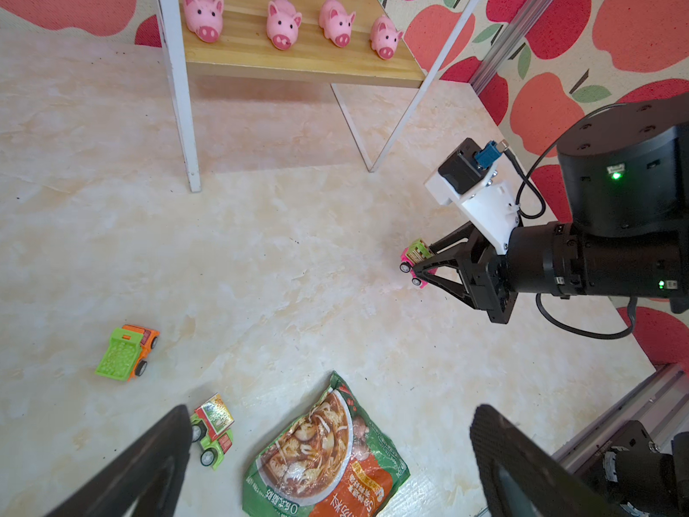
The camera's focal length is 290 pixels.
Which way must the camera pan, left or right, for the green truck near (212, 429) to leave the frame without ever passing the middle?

right

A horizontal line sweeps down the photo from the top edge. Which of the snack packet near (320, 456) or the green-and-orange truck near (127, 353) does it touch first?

the green-and-orange truck

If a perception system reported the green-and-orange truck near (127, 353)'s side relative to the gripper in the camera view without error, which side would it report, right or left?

left

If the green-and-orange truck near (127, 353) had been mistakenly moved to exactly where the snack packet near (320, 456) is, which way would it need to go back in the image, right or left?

left

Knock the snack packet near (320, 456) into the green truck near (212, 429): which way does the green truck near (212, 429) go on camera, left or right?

left

